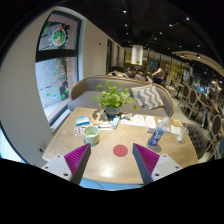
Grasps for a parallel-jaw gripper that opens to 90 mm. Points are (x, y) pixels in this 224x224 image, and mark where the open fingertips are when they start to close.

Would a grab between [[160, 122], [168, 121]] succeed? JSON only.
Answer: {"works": true}

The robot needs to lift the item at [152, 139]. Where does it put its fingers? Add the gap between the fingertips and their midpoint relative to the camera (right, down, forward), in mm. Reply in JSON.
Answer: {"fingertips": [[159, 118], [170, 125]], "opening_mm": 79, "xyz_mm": [291, 58, 422]}

